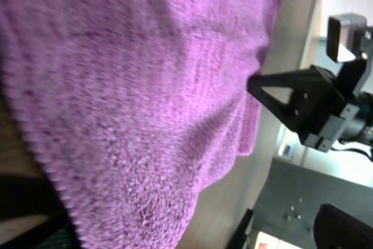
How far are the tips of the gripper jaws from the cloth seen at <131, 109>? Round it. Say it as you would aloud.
Six centimetres

